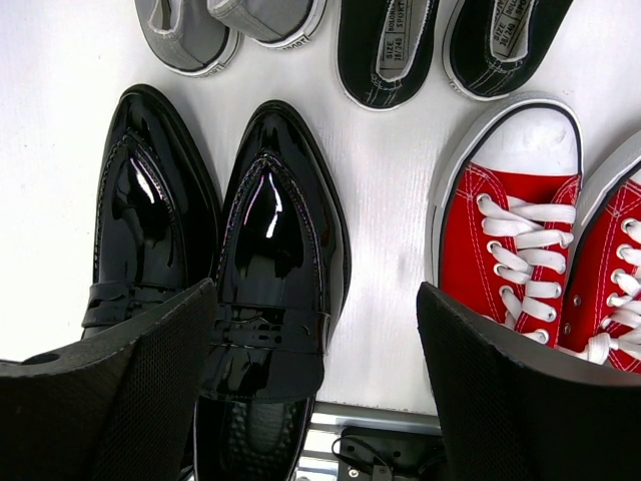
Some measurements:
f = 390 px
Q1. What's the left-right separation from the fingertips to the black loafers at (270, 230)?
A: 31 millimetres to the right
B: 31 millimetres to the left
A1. B

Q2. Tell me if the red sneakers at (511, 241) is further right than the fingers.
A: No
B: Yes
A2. B

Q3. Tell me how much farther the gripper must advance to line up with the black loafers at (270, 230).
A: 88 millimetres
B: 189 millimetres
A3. A

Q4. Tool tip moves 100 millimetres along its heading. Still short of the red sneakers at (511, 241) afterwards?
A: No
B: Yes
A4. A

